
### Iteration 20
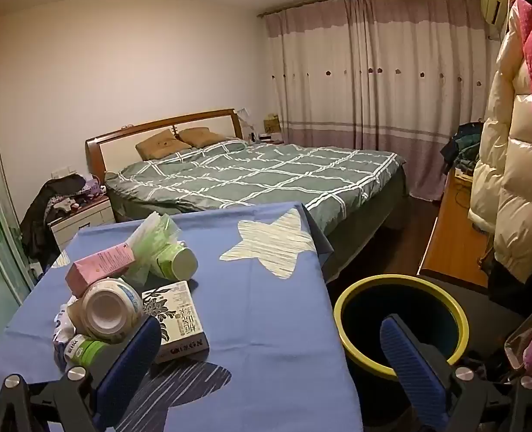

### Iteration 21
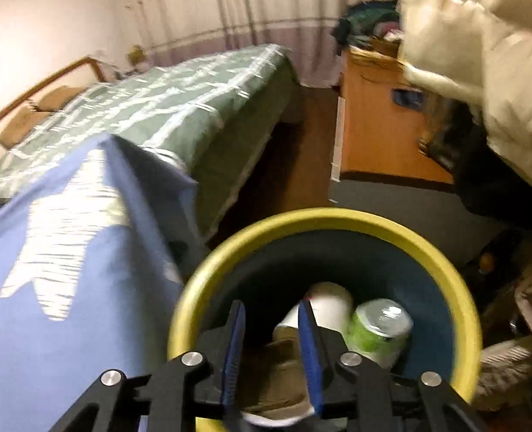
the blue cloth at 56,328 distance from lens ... 14.1 centimeters
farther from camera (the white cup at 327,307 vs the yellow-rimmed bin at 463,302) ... The white cup
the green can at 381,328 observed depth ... 21.7 centimeters
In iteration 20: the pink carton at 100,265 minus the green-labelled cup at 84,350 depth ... 10.7 centimeters
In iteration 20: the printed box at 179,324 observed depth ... 29.0 centimeters
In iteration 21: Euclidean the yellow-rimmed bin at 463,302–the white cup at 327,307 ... 14.2 centimeters
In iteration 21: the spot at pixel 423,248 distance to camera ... 19.9 centimeters
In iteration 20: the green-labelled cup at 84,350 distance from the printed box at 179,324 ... 12.6 centimeters
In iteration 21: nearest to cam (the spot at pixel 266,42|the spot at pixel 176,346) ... The spot at pixel 176,346
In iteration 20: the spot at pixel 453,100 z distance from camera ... 211.8 centimeters
